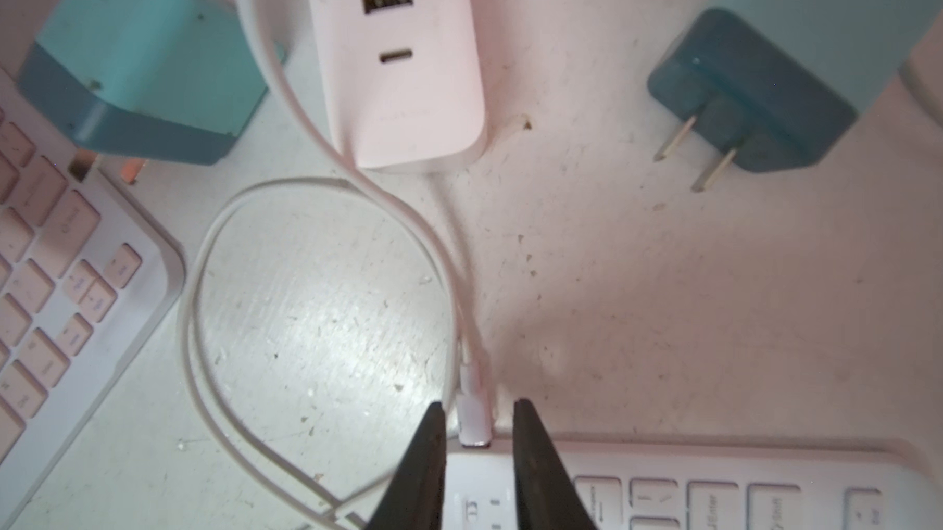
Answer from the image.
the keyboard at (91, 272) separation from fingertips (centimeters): 15.3
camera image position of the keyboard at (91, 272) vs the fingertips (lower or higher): higher
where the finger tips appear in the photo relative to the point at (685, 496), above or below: above
